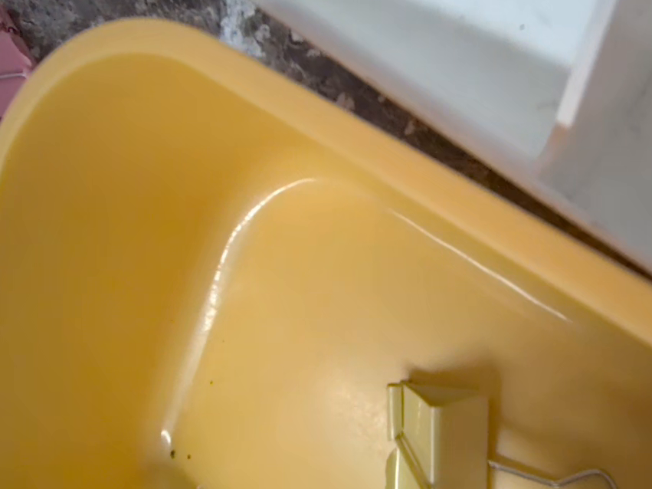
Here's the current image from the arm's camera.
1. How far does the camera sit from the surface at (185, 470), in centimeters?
18.5
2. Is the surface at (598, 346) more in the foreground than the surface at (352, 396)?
Yes
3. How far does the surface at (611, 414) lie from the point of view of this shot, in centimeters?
11.0
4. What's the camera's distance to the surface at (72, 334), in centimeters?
15.4
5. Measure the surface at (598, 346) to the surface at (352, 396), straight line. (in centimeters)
7.0
